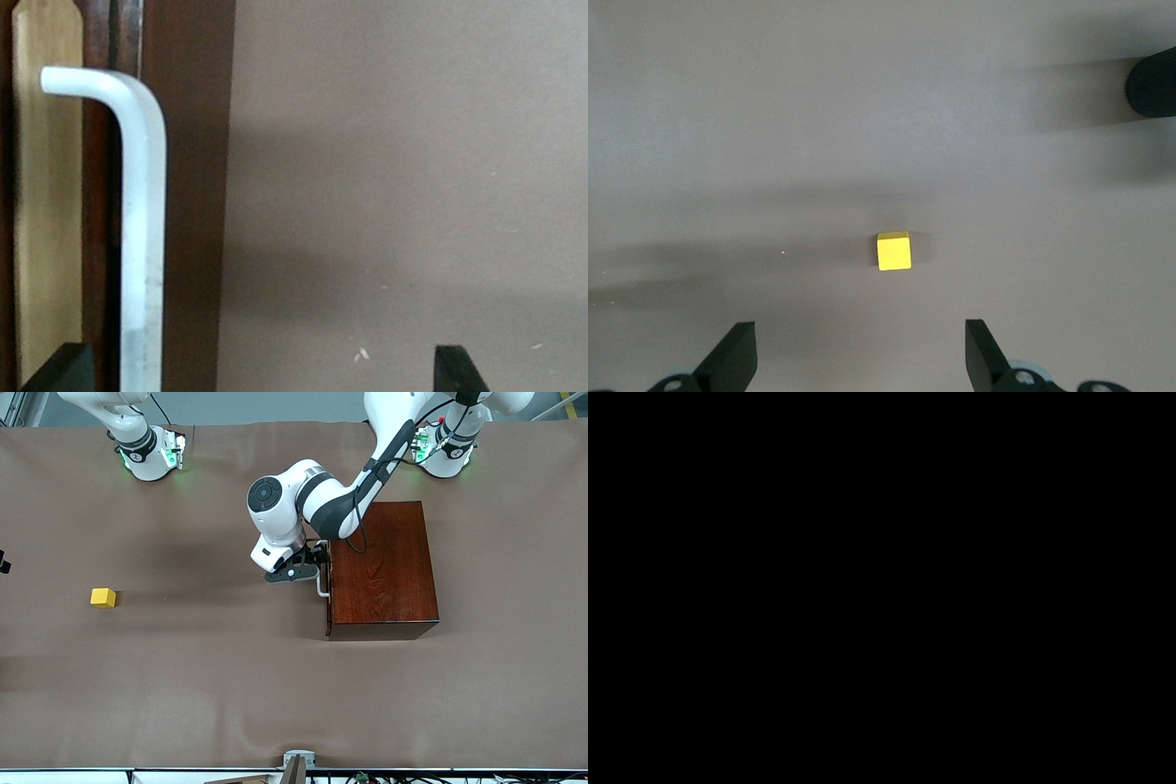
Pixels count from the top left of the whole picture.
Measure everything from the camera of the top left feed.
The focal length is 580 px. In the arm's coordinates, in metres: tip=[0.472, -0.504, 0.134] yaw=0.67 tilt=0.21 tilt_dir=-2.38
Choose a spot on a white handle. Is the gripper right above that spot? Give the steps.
White handle: at (141, 286)
Spot straight below the gripper: (337, 245)
Error right in the picture ≈ -0.030 m
Error up in the picture ≈ 0.028 m, ignoring height (the point only appears below the landing spot because of the viewpoint)
Picture right, in the arm's axes = (cos(yaw), sin(yaw)) = (cos(0.67), sin(0.67)) = (0.784, 0.621)
Picture up, in the arm's axes = (-sin(yaw), cos(yaw)) = (-0.621, 0.784)
Move = error right × picture right + error up × picture up = -0.030 × (0.784, 0.621) + 0.028 × (-0.621, 0.784) = (-0.041, 0.003) m
Goal = tip + move = (0.472, -0.504) + (-0.041, 0.003) = (0.431, -0.501) m
Length of the move = √((-0.041)² + 0.003²) = 0.041 m
Lined up (within 0.02 m)? 0.041 ≥ 0.02, so no
